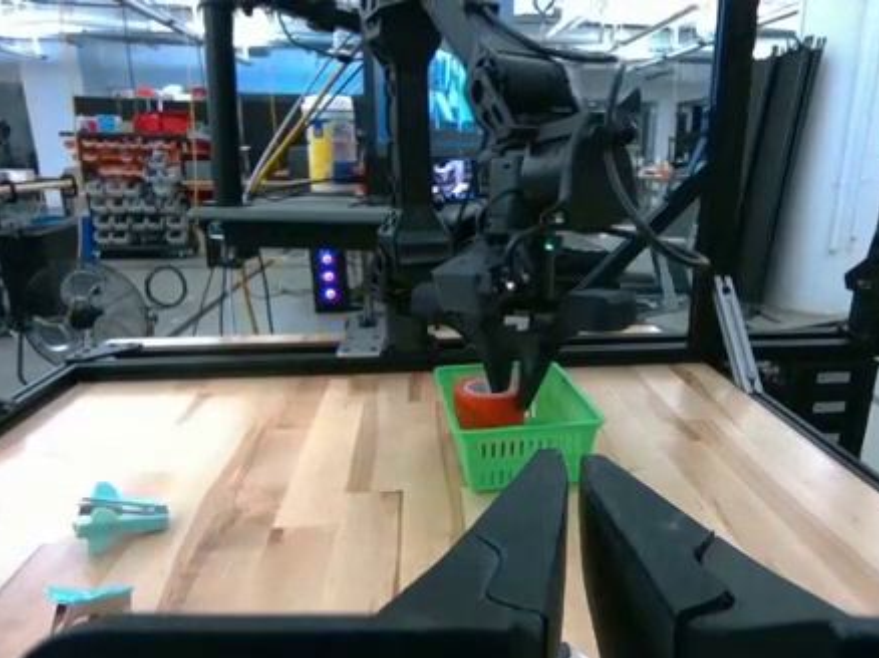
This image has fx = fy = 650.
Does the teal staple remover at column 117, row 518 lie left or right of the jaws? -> Left
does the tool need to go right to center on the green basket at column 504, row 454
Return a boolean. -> False
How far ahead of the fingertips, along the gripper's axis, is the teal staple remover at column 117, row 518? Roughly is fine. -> 0.27 m
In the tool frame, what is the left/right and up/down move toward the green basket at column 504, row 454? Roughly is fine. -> Left 0.02 m and down 0.18 m
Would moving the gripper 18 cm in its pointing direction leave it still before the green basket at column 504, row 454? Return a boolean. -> True
